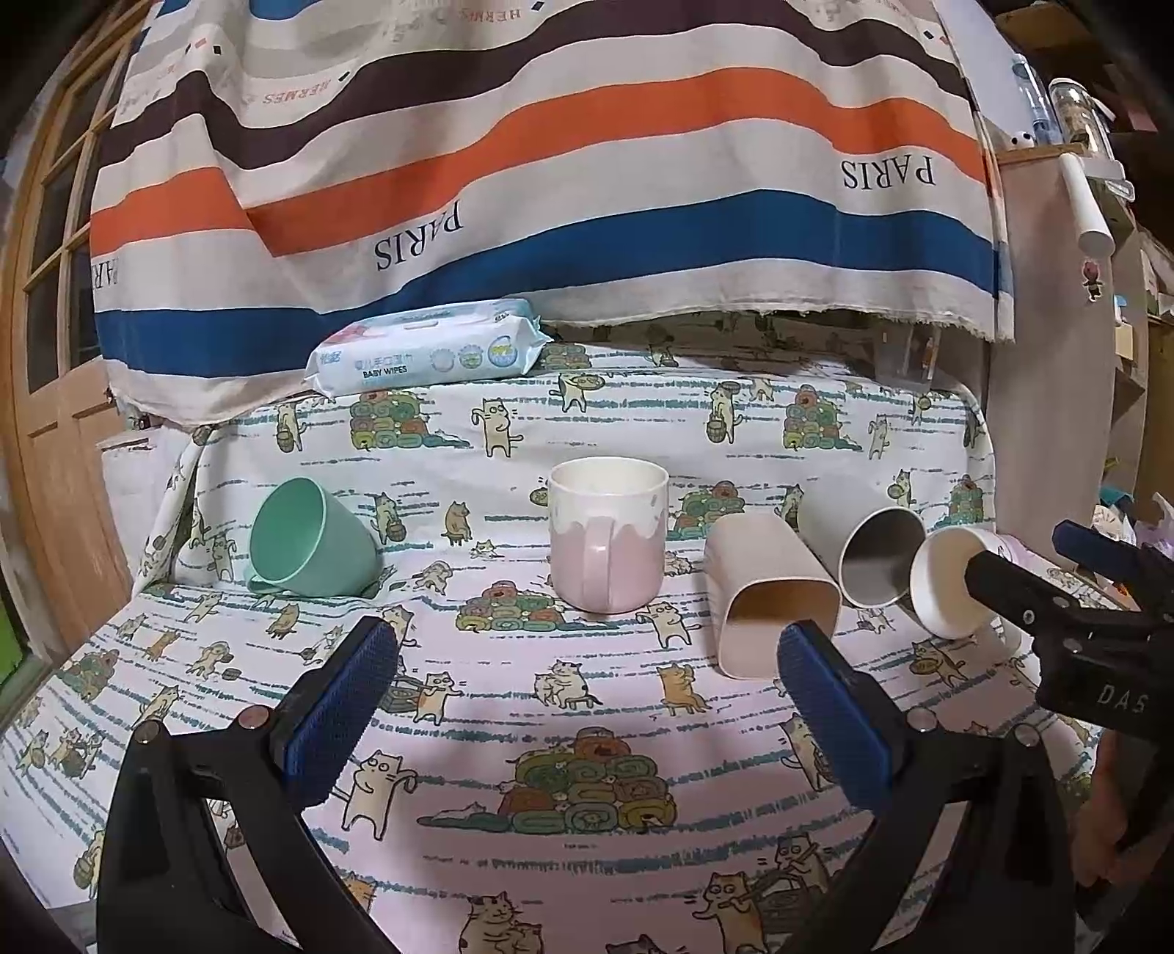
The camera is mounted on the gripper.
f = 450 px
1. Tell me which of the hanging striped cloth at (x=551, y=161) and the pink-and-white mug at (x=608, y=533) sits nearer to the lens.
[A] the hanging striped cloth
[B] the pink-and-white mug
B
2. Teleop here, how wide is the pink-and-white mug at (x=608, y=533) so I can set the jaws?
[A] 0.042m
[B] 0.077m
B
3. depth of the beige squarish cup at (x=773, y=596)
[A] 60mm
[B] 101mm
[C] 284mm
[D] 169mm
C
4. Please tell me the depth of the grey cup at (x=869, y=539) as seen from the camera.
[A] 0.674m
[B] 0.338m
B
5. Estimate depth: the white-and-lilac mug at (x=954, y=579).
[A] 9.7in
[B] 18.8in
A
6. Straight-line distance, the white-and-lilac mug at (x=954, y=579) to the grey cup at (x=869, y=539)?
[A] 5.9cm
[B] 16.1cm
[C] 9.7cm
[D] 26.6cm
C
